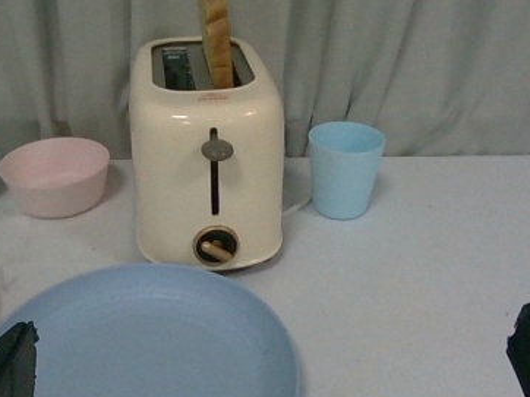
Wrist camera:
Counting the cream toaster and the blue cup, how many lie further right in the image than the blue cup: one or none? none
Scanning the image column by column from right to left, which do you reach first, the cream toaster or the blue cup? the blue cup
